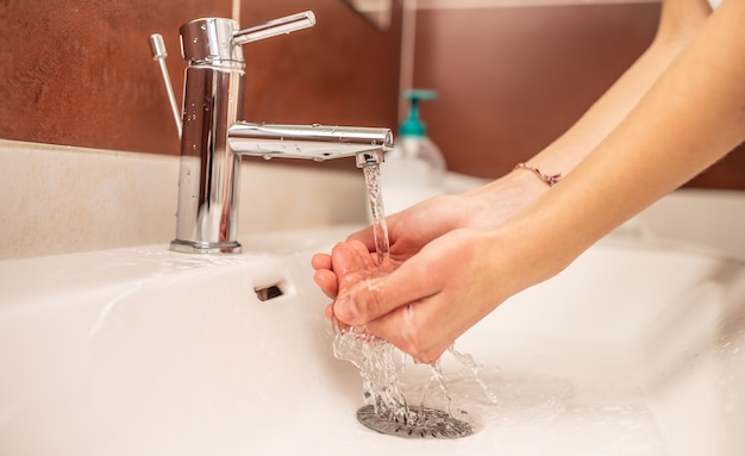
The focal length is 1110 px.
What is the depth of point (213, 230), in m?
0.66
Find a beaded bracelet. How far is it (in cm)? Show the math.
Location: (540, 175)
Edge pixels: (517, 164), (559, 180)
Apparent span = sqrt((559 - 517)**2 + (180 - 164)**2) = 45 px
Physical span ~ 3.0 cm
Depth = focal length * physical span / apparent span = 1110 * 3.0 / 45 = 74.0 cm
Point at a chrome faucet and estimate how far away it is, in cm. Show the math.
Location: (236, 135)
Edge pixels: (226, 251), (245, 30)
Apparent span = sqrt((245 - 226)**2 + (251 - 30)**2) = 222 px
Physical span ~ 12.9 cm
Depth = focal length * physical span / apparent span = 1110 * 12.9 / 222 = 64.5 cm
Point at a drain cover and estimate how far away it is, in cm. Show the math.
Location: (415, 424)
Edge pixels: (357, 418), (473, 429)
Apparent span = sqrt((473 - 357)**2 + (429 - 418)**2) = 117 px
Physical span ~ 6.4 cm
Depth = focal length * physical span / apparent span = 1110 * 6.4 / 117 = 60.7 cm
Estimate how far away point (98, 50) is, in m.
0.64
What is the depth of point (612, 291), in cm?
83.7
